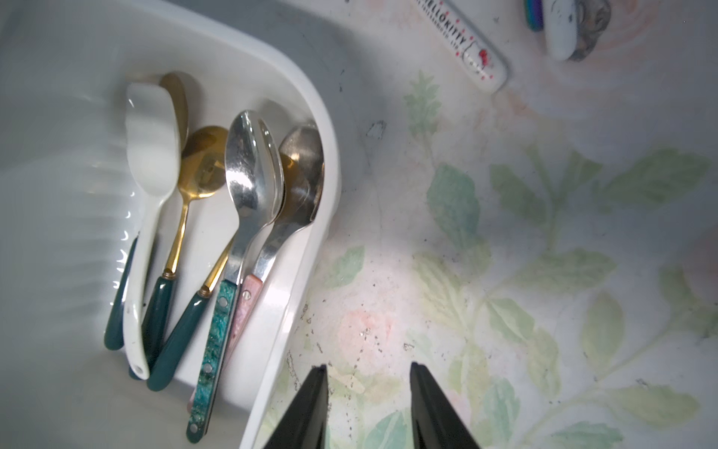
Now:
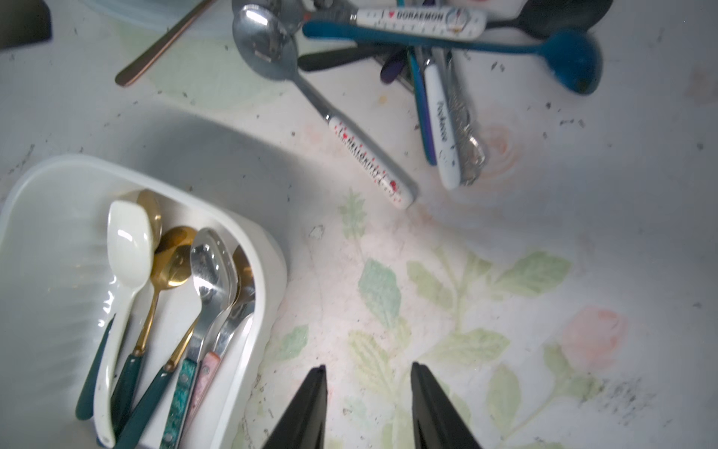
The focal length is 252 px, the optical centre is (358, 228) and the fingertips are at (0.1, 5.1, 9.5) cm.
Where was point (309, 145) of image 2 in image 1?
[367, 14]
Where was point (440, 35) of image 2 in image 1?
out of view
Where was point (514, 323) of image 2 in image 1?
[624, 241]
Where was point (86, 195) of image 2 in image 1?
[100, 74]
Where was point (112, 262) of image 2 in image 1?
[133, 166]
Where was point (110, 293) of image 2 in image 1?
[131, 210]
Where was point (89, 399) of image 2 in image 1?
[119, 326]
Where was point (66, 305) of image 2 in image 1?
[81, 217]
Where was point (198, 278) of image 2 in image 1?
[235, 176]
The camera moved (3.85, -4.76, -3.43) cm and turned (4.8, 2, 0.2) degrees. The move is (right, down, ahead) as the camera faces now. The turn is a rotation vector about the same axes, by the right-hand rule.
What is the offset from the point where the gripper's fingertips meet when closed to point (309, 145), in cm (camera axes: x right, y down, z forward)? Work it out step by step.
In image 1: (367, 14)
Lens distortion: small
Corrected for the turn = (367, 14) rotated by (-4.8, -2, -0.2) degrees = (357, 48)
Disparity in y = 48 - 145 = -97 px
Pixels from centre = 48 - 228 = -180 px
Depth = (focal length * move down - pixels from centre * move ahead) / disparity = (252 * (-4.76) - (-180) * (-3.43)) / (-97) = (-1199.52 - 617.4) / (-97) = -1816.92 / (-97) = 18.7 cm
Right of the camera ≈ -3.7 cm
Down from the camera ≈ -5.8 cm
From the fingertips = (right, down, depth) - fingertips = (-3.7, -5.8, 18.7) - (0.1, 5.1, 9.5) = (-3.8, -10.9, 9.2) cm
Would the fingertips close on that exact spot? no
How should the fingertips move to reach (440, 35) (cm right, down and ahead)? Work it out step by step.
In image 1: out of view, so can't triangulate
Depth ≈ 16.2 cm
Right of the camera ≈ 5.3 cm
Down from the camera ≈ -11.6 cm
From the fingertips = (right, down, depth) - fingertips = (5.3, -11.6, 16.2) - (0.1, 5.1, 9.5) = (5.2, -16.7, 6.7) cm
Would the fingertips close on that exact spot? no
